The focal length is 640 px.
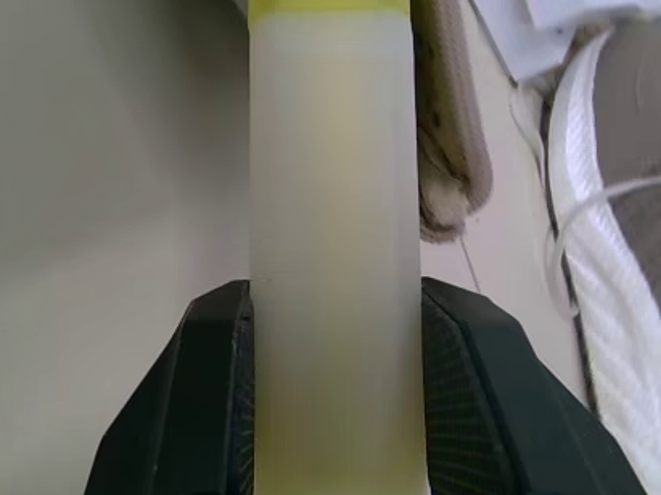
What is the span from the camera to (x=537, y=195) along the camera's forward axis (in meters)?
0.349

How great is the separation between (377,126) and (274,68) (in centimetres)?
1.7

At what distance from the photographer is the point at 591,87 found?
1.157 ft

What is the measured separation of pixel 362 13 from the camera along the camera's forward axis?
0.303ft

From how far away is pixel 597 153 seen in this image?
1.128ft

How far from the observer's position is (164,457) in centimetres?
6.0

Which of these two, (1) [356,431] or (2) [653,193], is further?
(2) [653,193]

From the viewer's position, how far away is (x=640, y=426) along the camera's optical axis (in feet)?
1.073

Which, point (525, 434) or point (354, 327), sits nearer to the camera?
point (525, 434)

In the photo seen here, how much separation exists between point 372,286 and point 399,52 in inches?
1.33

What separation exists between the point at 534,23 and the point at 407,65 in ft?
0.834

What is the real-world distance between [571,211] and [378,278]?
0.914 ft

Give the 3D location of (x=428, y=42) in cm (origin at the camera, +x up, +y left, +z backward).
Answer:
(3.5, -1.6, -11.0)

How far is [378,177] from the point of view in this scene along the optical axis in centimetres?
9.0

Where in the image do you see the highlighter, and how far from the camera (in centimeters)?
(332,192), 8.9 centimeters

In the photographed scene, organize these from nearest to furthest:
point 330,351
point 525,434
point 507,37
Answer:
point 525,434 → point 330,351 → point 507,37

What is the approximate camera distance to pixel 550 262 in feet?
1.129

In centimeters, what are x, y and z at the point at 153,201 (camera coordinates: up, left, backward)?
(1.1, 4.1, -14.6)
